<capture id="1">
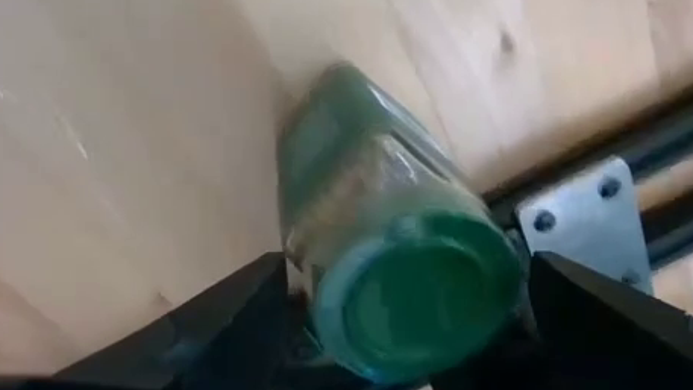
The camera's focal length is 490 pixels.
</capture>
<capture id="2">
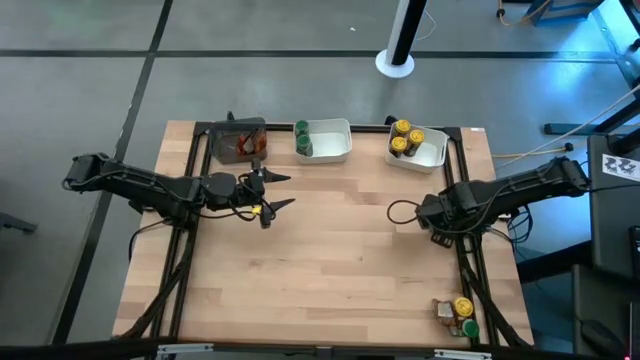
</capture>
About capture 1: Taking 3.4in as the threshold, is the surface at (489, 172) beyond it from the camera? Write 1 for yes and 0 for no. 1
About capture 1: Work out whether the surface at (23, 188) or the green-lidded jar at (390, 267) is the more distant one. surface at (23, 188)
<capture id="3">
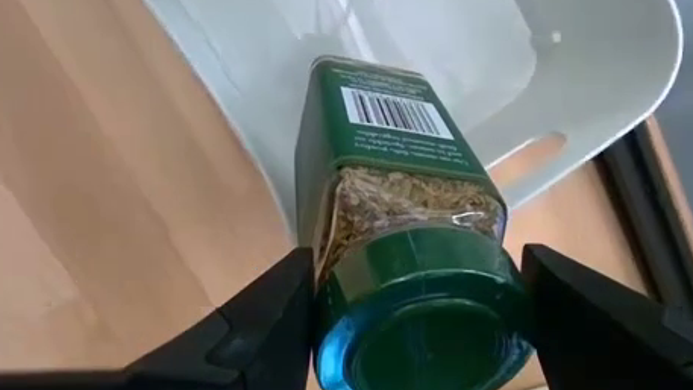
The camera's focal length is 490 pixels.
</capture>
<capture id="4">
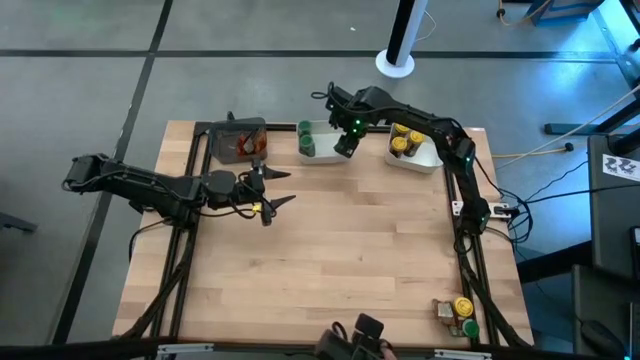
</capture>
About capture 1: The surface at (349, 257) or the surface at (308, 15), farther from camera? surface at (308, 15)
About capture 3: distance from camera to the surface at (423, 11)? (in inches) 8.2
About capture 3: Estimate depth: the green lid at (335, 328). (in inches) 3.4
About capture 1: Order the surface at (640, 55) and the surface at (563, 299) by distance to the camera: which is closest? surface at (563, 299)
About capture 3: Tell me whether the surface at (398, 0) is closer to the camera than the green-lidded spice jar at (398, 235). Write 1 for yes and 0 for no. 0
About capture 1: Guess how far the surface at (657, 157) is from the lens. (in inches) 7.9
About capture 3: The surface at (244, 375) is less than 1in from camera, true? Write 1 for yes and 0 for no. 0
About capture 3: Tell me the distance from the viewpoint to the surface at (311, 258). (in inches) 3.9
